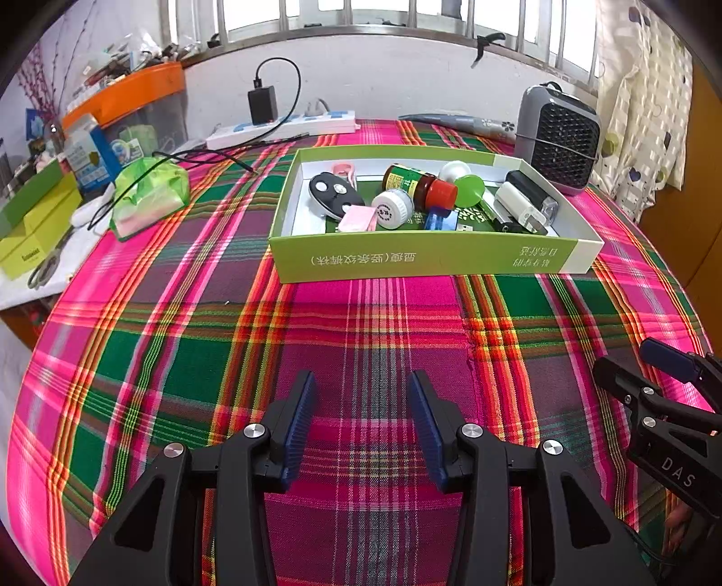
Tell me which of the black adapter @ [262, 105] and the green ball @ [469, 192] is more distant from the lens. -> black adapter
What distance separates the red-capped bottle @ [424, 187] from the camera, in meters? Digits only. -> 0.191
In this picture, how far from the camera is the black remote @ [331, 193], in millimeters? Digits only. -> 191
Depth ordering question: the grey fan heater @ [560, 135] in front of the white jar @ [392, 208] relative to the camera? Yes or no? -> no
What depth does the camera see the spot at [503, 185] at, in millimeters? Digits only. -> 202
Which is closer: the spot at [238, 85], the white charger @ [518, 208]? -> white charger @ [518, 208]
